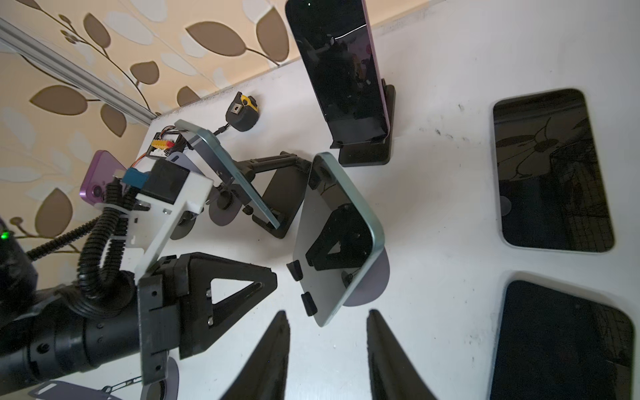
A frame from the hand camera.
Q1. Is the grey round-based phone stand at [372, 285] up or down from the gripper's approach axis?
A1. down

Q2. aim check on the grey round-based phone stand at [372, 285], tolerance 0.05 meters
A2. no

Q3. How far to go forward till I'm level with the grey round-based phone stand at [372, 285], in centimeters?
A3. 11.4 centimeters

